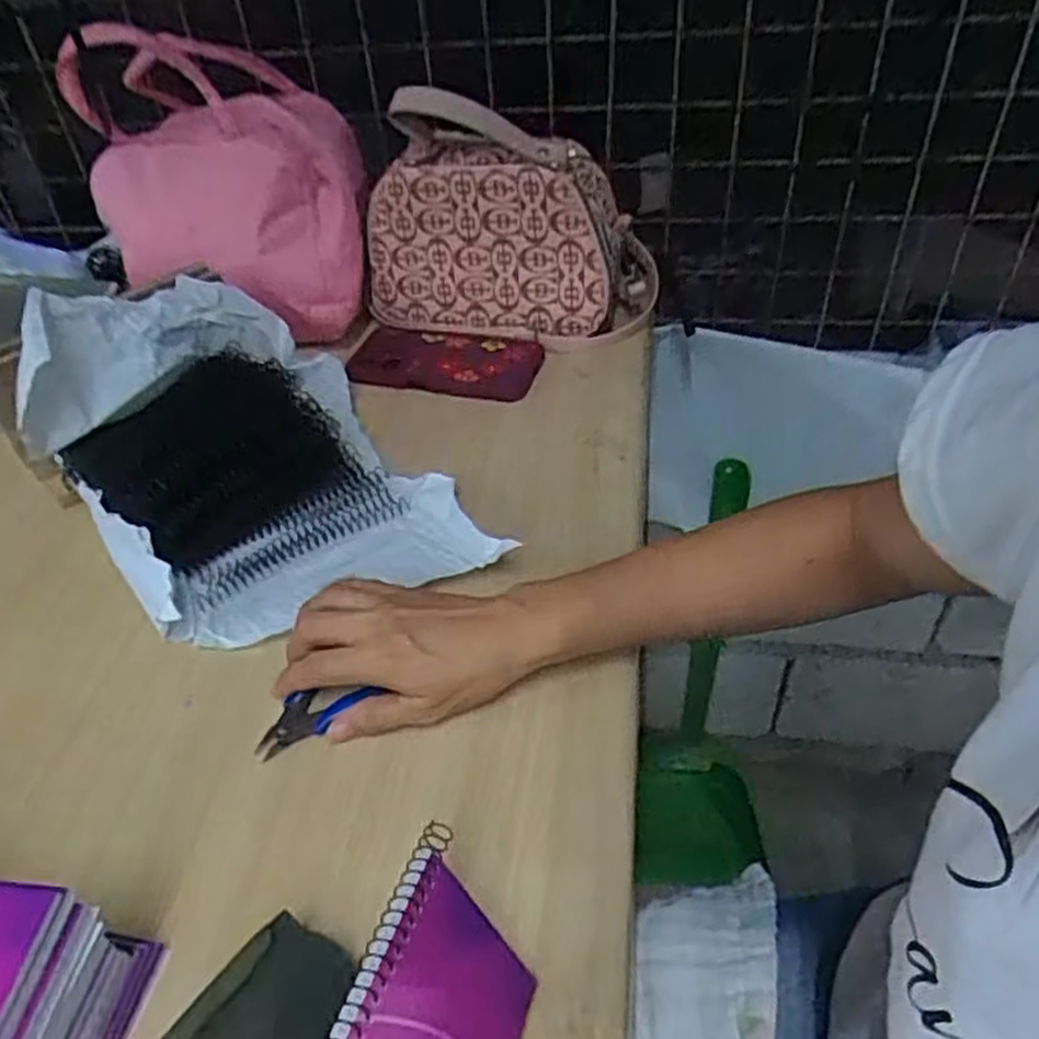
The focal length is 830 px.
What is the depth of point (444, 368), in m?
0.73
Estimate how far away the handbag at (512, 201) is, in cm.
71.6
